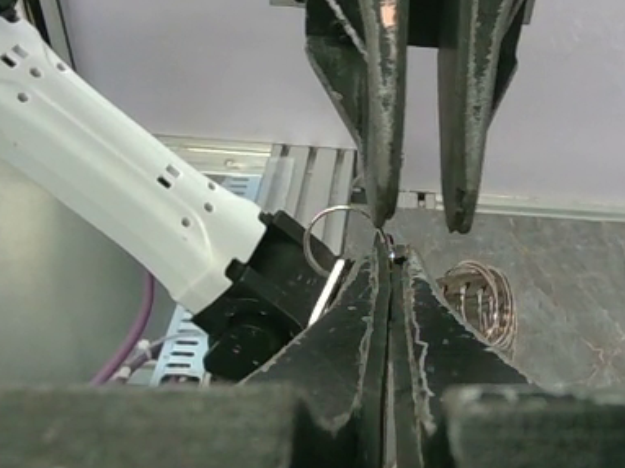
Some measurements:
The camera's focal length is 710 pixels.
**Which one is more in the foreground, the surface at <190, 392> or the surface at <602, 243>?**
The surface at <190, 392>

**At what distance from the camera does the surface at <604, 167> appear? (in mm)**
Approximately 730 mm

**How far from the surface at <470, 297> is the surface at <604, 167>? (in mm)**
Approximately 256 mm

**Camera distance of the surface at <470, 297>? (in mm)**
Approximately 599 mm

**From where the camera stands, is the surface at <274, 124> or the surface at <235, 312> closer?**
The surface at <235, 312>

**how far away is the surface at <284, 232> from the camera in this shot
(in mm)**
Approximately 449 mm

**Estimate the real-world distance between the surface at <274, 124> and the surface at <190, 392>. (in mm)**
Approximately 733 mm

